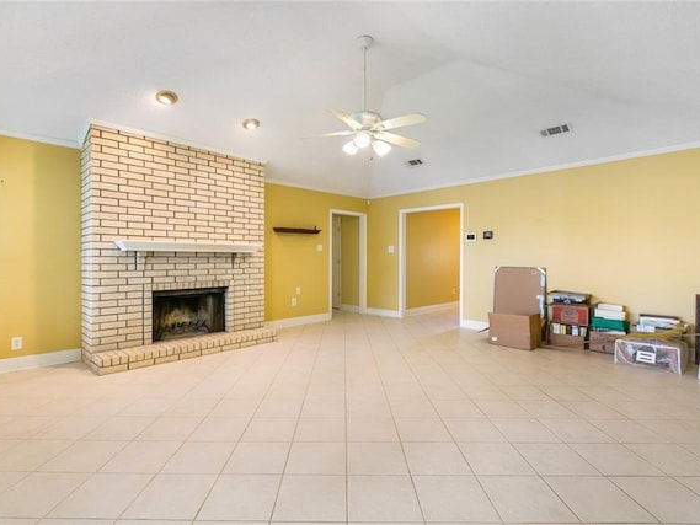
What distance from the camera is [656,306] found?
433 cm

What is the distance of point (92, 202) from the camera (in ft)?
12.1

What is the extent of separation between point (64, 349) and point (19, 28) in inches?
128

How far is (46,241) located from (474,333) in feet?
19.6

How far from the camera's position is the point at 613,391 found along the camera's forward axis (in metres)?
3.22

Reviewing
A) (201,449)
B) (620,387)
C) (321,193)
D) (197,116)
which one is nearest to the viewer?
(201,449)

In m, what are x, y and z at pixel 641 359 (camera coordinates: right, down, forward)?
(3.26, 1.09, 3.90)

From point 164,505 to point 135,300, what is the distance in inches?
115

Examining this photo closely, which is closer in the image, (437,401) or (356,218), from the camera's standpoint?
(437,401)

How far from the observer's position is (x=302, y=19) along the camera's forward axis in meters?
2.93

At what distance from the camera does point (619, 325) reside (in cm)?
439

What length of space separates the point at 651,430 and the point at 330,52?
4.14 meters

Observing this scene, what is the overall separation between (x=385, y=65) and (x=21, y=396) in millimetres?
4758

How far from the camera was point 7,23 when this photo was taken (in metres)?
2.56

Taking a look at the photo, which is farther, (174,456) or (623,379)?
(623,379)

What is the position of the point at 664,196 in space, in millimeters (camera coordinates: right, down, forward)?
(3811, -806, 4237)

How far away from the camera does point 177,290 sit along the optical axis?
176 inches

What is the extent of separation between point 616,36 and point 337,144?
11.5 feet

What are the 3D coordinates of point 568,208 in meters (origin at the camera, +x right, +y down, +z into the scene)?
(3.14, -0.78, 4.99)

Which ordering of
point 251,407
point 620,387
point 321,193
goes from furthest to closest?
point 321,193, point 620,387, point 251,407

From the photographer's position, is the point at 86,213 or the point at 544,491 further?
the point at 86,213

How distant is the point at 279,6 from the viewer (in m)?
2.76

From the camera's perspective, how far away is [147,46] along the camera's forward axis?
2975 mm
